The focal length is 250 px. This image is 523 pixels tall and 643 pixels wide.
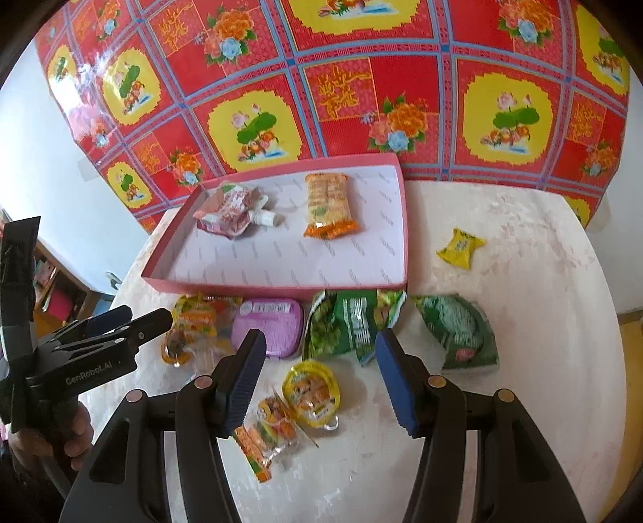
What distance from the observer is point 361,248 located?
0.213 m

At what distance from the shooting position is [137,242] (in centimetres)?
54.3

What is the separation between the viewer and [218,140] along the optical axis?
260 millimetres

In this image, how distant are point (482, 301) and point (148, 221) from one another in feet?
1.812

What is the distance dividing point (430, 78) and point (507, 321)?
0.221 meters

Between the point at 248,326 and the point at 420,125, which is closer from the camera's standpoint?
the point at 248,326

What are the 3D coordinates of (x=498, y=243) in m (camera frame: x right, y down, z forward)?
(0.160, -0.023, 0.182)

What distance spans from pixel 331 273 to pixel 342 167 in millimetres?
138

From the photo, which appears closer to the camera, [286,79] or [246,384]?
[246,384]

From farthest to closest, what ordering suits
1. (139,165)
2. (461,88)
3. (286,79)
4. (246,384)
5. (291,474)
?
(139,165)
(286,79)
(461,88)
(291,474)
(246,384)

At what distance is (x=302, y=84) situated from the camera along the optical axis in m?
0.194

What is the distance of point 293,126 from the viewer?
237 mm

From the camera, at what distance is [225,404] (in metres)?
0.066

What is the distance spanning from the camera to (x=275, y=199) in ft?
0.937

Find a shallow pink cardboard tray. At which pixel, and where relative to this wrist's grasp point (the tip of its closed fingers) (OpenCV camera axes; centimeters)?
(277, 288), offset (-3.3, -2.3, 4.6)

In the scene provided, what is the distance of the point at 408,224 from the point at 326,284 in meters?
0.098

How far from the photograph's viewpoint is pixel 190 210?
304 mm

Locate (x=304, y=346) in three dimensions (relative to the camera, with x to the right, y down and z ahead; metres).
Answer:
(-0.012, 0.051, 0.160)
